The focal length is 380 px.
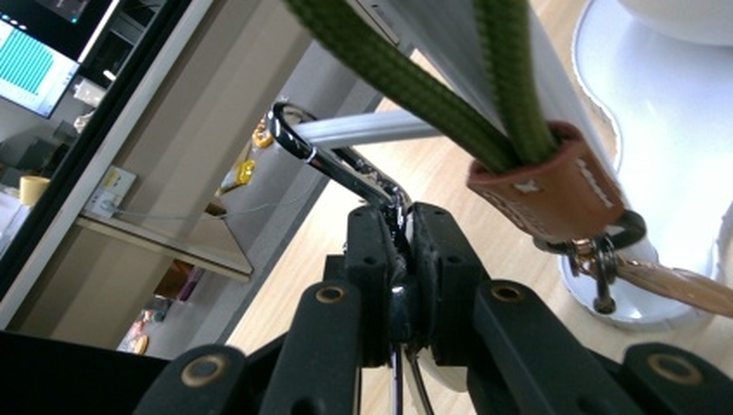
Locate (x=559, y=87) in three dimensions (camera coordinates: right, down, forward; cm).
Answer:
(3.9, -2.4, 7.5)

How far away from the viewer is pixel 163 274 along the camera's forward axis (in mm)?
1409

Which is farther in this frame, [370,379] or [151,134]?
[151,134]

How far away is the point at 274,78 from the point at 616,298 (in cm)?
136.2

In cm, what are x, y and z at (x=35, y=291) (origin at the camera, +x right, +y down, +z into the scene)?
(-108.8, 27.5, 122.4)

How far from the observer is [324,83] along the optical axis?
2005mm

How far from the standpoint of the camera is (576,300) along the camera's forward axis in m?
0.182

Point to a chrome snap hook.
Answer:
[334, 159]

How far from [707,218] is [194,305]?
2.043 m

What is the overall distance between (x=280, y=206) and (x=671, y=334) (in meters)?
1.645

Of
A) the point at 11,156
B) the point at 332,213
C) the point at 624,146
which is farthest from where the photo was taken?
the point at 11,156

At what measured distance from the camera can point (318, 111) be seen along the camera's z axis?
1.907 metres

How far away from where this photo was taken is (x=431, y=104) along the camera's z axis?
6.3cm

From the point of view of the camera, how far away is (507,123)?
6.7 cm

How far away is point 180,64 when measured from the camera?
3.914 ft

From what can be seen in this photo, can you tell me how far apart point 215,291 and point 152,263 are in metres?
0.460

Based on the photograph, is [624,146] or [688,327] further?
[624,146]

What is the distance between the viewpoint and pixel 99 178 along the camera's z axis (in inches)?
46.69
